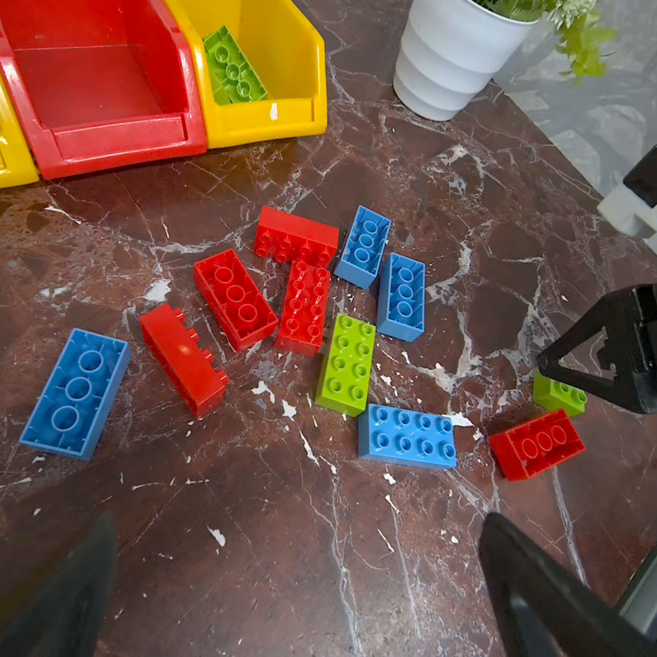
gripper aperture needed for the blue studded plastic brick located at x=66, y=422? Approx. 3.6 cm
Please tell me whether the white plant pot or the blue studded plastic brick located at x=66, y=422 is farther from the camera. The white plant pot
